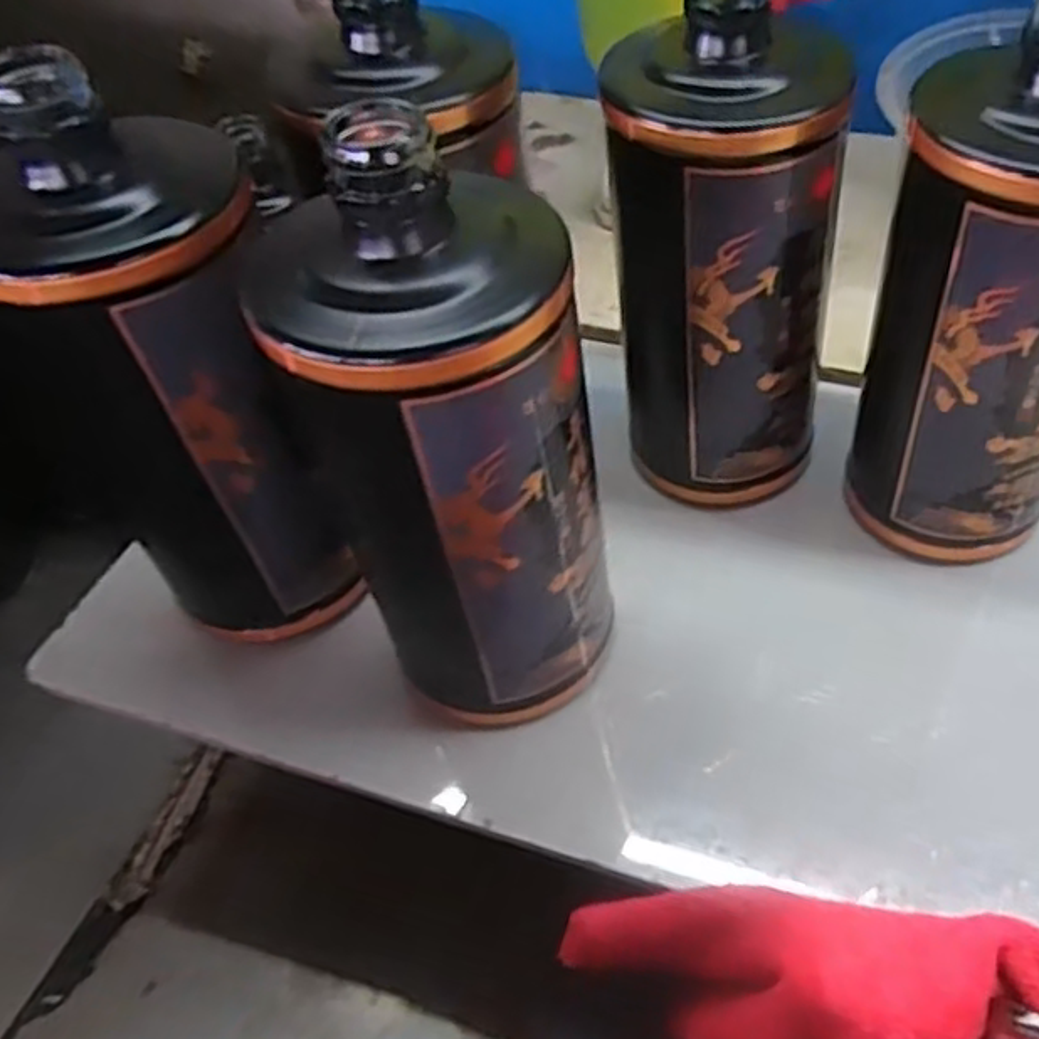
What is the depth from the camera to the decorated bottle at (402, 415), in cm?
27.9
